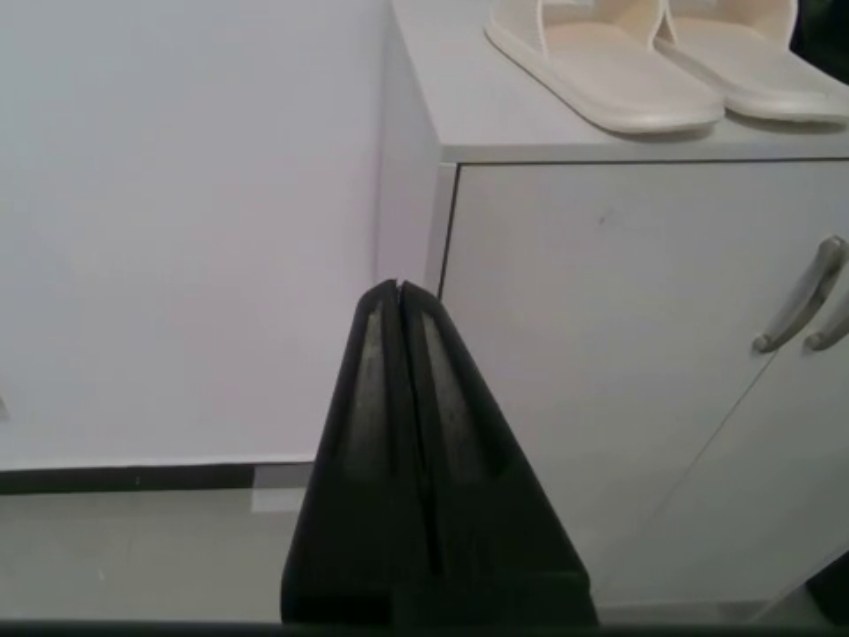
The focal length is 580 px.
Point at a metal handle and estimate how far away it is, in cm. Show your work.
Position in the image: (803, 308)
Endpoints: (768, 353), (845, 240)
Apparent size = sqrt((845 - 768)**2 + (353 - 240)**2) = 137 px
True size ~ 7.6 cm
Depth = focal length * true size / apparent size = 580 * 7.6 / 137 = 32.2 cm
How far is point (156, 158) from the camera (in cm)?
51.0
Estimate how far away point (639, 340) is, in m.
0.338
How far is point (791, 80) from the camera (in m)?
0.261
